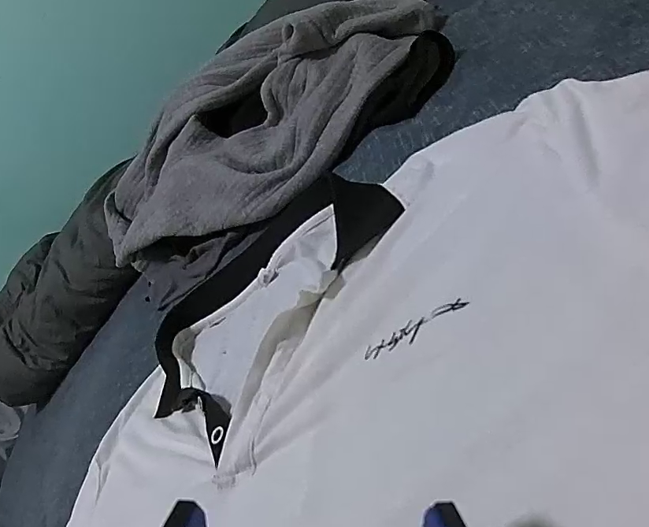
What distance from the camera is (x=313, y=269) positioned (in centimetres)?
34.0

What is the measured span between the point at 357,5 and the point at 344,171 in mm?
263

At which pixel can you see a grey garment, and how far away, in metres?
(268, 148), 0.530 metres

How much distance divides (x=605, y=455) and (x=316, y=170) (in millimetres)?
392

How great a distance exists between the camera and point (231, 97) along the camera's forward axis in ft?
2.013

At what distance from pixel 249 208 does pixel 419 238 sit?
281mm

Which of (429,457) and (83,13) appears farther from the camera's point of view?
(83,13)

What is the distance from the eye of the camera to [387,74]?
46.8cm

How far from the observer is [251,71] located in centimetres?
61.5

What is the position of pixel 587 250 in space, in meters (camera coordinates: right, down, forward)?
(0.101, -0.010, 0.170)

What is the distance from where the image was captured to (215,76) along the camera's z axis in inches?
24.98

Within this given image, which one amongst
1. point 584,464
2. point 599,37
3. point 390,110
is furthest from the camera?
point 390,110

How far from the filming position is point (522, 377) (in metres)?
0.157

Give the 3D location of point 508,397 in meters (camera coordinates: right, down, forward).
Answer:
(0.065, 0.044, 0.157)

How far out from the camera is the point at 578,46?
0.950ft

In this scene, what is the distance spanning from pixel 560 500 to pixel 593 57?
28.1 centimetres

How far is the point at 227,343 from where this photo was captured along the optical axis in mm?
380

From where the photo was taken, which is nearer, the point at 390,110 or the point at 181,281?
the point at 390,110
